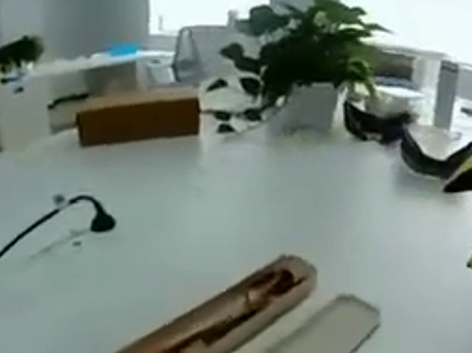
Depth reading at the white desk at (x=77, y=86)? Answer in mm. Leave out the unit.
4304
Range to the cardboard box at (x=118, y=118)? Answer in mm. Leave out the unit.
850
